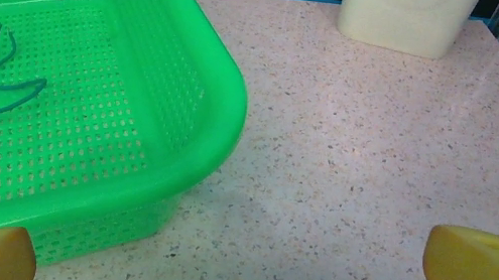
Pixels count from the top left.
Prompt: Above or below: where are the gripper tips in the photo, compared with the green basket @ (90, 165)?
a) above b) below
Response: b)

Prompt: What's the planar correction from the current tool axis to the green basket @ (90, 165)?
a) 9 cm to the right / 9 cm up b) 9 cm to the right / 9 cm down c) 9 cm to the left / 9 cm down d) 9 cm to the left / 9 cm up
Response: c)

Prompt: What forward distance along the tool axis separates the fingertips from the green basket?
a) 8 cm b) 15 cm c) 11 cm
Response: b)

